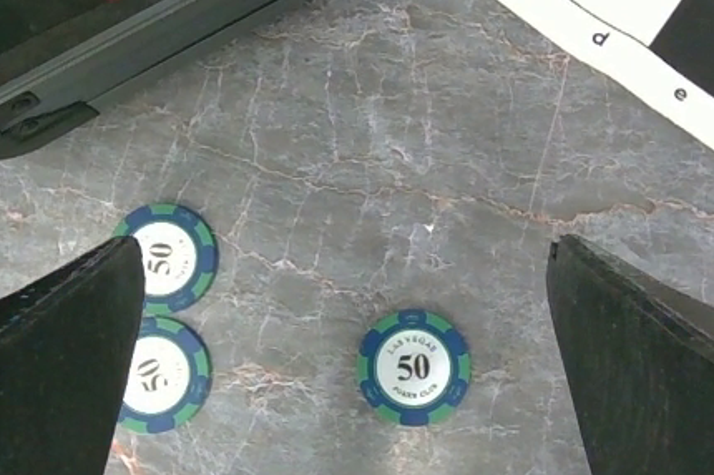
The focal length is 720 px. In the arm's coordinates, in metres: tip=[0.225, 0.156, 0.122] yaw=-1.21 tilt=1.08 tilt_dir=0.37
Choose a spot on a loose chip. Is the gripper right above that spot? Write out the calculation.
Loose chip: at (414, 367)
Where the gripper would land: (349, 276)
Gap right in the picture ≈ 0.023 m
Gap up in the picture ≈ -0.032 m
Picture right, in the arm's axes = (cos(yaw), sin(yaw)) = (cos(-1.21), sin(-1.21)) = (0.353, -0.936)
Picture up, in the arm's axes = (-sin(yaw), cos(yaw)) = (0.936, 0.353)
Move = gap right × picture right + gap up × picture up = 0.023 × (0.353, -0.936) + (-0.032) × (0.936, 0.353) = (-0.022, -0.033) m
Goal = tip + move = (0.225, 0.156) + (-0.022, -0.033) = (0.203, 0.123) m
Distance to move = √((-0.022)² + (-0.033)²) = 0.040 m
Lined up (within 0.02 m)? 0.040 ≥ 0.02, so no
